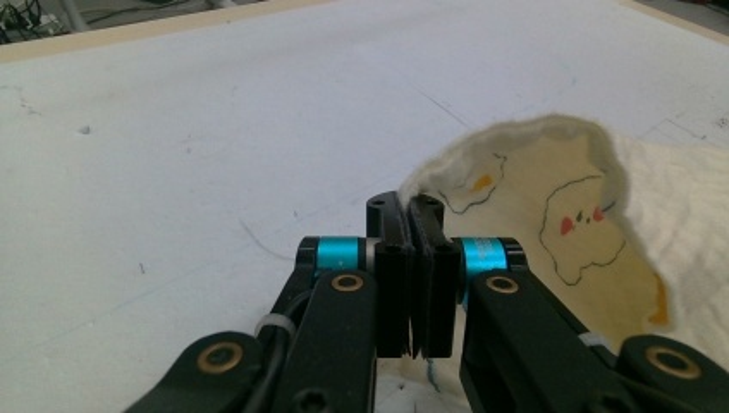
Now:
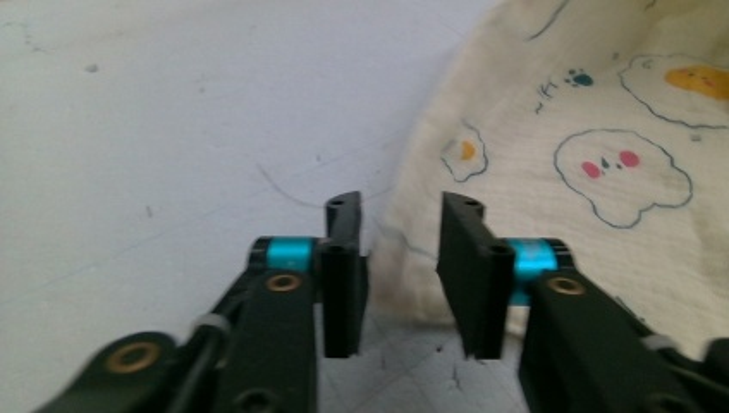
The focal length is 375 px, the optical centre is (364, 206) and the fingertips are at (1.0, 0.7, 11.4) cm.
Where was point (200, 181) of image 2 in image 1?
[188, 238]
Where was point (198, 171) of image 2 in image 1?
[186, 228]
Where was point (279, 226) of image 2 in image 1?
[260, 278]
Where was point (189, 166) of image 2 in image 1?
[179, 223]
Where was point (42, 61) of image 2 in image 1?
[37, 123]
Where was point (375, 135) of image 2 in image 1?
[346, 191]
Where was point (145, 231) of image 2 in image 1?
[138, 287]
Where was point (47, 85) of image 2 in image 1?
[42, 147]
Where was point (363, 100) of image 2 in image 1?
[336, 158]
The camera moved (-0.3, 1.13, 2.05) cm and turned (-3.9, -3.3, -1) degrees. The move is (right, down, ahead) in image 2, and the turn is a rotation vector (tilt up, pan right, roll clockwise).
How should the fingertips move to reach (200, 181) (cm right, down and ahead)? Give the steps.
Match in image 1: (188, 238)
Lens distortion: small
With the camera's turn undone = (188, 238) rotated by (3.9, 3.3, 1) degrees = (214, 209)
Disparity in y = 209 - 181 = 28 px
Pixels from centre = 209 - 206 = 3 px
Depth = (focal length × move down - pixels from centre × move ahead) / disparity = (375 × 1.13 - 3 × 2.05) / 28 = (423.75 - 6.15) / 28 = 417.6 / 28 = 14.9 cm
Right of the camera = (x - centre x) × depth / focal length = (200 - 364) × 14.9 / 375 = -6.5 cm
Down from the camera = (y - centre y) × depth / focal length = (181 - 206) × 14.9 / 375 = -1.0 cm
From the fingertips = (right, down, depth) - fingertips = (-6.5, -1.0, 14.9) - (1.0, 0.7, 11.4) = (-7.5, -1.7, 3.5) cm
Is that point where the fingertips would close? no
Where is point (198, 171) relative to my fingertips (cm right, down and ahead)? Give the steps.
Match in image 1: (186, 228)
Lens distortion: small
With the camera's turn undone = (186, 228) rotated by (3.9, 3.3, 1) degrees = (212, 199)
Disparity in y = 199 - 171 = 28 px
Pixels from centre = 199 - 206 = -7 px
Depth = (focal length × move down - pixels from centre × move ahead) / disparity = (375 × 1.13 - (-7) × 2.05) / 28 = (423.75 - (-14.35)) / 28 = 438.1 / 28 = 15.6 cm
Right of the camera = (x - centre x) × depth / focal length = (198 - 364) × 15.6 / 375 = -6.9 cm
Down from the camera = (y - centre y) × depth / focal length = (171 - 206) × 15.6 / 375 = -1.5 cm
From the fingertips = (right, down, depth) - fingertips = (-6.9, -1.5, 15.6) - (1.0, 0.7, 11.4) = (-7.9, -2.2, 4.2) cm
Is that point where the fingertips would close? no
